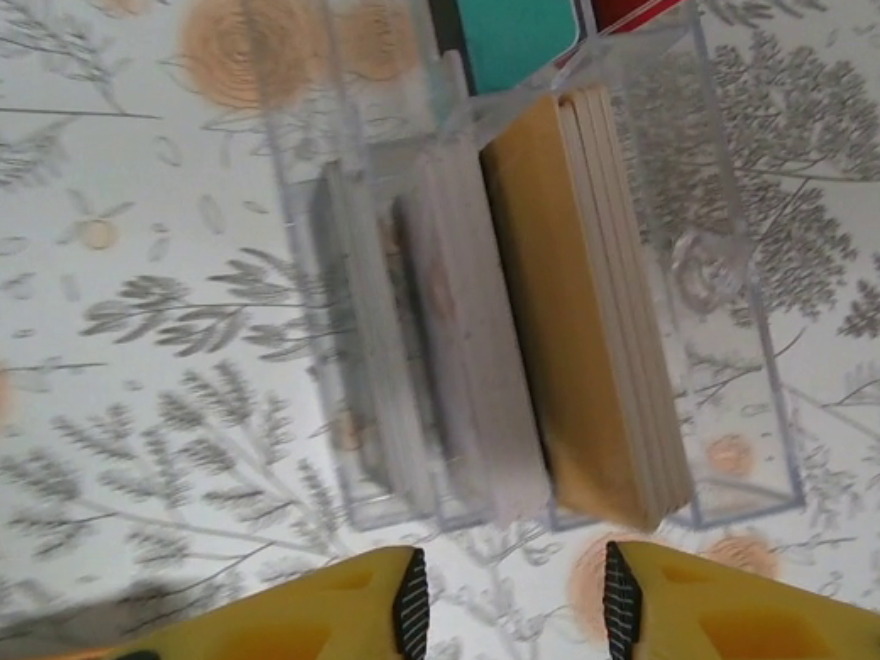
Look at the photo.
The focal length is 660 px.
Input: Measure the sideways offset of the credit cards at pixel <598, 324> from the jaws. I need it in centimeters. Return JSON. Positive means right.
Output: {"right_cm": 1.7}
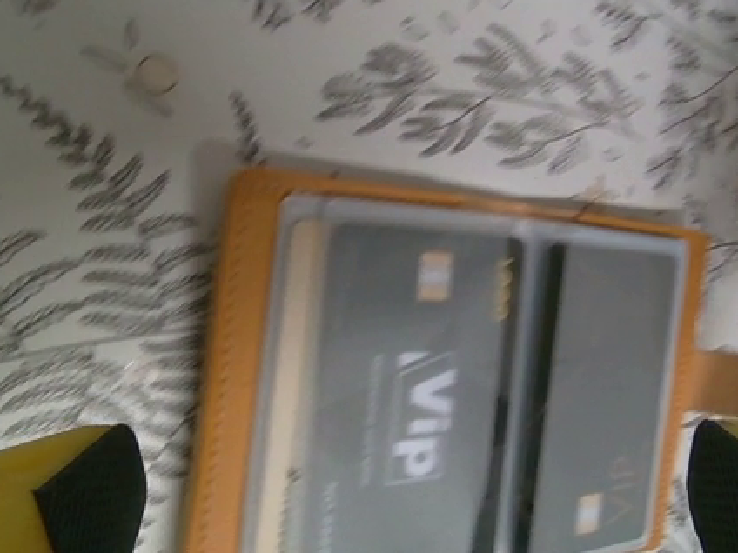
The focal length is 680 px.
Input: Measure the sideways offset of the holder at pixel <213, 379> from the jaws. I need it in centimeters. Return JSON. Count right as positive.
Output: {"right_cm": -3.9}
